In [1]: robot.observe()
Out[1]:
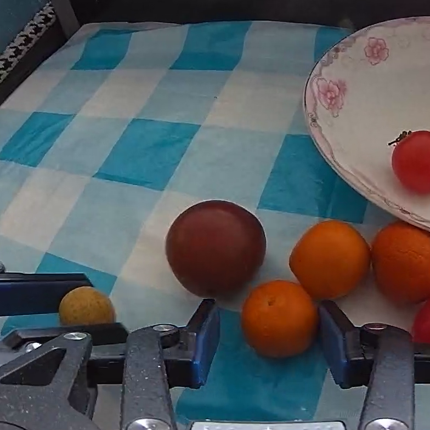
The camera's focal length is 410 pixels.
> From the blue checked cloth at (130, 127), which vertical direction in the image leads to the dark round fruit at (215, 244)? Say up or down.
down
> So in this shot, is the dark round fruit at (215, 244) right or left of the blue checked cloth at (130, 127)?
right
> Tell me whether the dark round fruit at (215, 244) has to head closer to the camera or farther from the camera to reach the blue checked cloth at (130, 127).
farther
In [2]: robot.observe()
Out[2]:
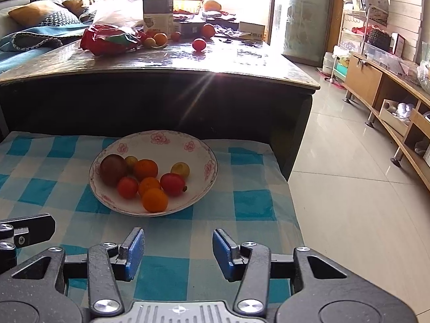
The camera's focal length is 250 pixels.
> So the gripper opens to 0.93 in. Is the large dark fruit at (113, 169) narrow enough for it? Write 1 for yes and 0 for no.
0
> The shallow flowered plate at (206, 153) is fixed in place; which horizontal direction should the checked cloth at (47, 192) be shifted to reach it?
right
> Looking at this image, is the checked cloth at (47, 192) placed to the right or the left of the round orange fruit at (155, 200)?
left
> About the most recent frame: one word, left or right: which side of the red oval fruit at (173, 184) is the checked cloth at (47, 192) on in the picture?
left
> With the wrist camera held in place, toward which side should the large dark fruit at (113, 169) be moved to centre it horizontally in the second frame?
right
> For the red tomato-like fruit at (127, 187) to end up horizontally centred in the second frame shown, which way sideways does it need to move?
right
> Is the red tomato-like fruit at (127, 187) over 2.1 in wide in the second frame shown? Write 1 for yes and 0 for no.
0
